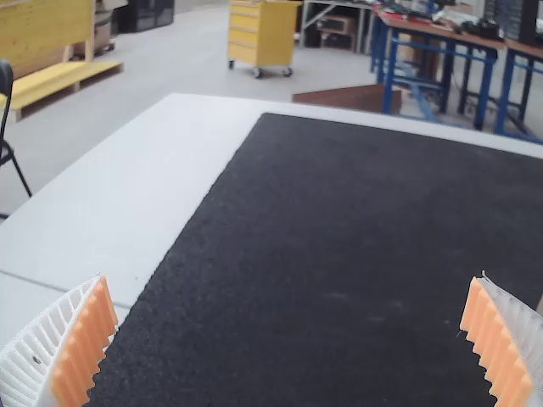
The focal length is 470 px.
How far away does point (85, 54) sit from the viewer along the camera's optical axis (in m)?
5.06

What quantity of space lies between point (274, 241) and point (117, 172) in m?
0.32

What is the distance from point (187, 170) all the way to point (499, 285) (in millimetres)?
477

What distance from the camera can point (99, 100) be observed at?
3857 mm

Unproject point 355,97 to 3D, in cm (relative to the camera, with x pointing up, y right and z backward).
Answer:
(76.7, 42.2, -303.3)

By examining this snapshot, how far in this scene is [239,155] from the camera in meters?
0.74

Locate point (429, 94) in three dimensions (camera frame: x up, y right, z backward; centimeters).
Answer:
(117.0, 136.4, -436.8)

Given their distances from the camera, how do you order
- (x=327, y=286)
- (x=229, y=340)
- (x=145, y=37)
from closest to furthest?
(x=229, y=340) → (x=327, y=286) → (x=145, y=37)

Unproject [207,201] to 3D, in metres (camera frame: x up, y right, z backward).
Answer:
(0.014, -0.109, -0.594)

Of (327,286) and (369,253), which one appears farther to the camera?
(369,253)

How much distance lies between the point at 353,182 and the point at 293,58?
569.7 centimetres

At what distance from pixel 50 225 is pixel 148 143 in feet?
1.00

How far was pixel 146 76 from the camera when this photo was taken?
468.8 centimetres

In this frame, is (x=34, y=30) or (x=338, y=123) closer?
(x=338, y=123)

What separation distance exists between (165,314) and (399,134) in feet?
2.19

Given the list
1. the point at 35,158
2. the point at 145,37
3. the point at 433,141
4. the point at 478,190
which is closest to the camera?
the point at 478,190

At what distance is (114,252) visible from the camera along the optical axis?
0.50 metres

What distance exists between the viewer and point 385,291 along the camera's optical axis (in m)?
0.45

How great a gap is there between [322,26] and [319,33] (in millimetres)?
129

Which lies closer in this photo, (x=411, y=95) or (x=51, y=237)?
(x=51, y=237)

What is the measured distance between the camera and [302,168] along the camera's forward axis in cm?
71.2

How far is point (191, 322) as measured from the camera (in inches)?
15.33

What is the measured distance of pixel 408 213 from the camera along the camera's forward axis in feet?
2.00
